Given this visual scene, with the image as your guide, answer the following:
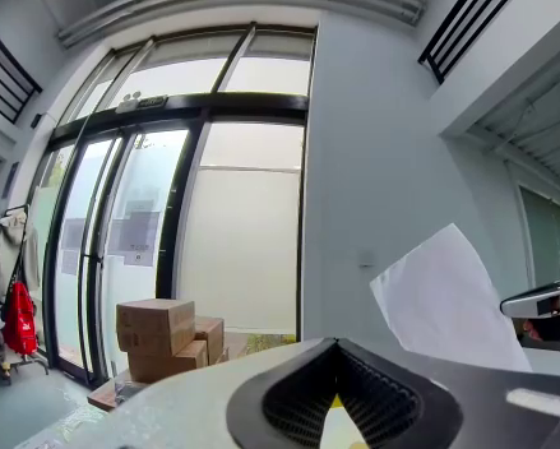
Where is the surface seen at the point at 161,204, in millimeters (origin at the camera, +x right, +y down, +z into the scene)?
(-944, -167, 1501)

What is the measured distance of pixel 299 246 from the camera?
1.302 m

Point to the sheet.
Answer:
(450, 300)

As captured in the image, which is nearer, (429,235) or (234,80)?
(429,235)

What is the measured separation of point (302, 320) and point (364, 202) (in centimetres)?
80.1

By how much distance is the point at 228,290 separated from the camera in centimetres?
131.1

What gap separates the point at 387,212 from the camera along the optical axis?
1.104 meters

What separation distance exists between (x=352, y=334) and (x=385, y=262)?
1.569 feet

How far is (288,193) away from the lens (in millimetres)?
1492

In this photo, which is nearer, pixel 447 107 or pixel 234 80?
pixel 447 107

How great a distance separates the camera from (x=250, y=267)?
1345mm

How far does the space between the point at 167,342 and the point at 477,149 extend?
2700mm

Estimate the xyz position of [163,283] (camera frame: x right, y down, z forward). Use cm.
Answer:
(-83.3, 39.2, 128.9)

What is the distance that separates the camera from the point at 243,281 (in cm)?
132.2

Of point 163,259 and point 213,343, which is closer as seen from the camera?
point 213,343

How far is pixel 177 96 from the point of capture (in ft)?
5.684

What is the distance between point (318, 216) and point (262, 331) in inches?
33.77

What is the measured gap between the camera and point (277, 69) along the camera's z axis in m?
1.947
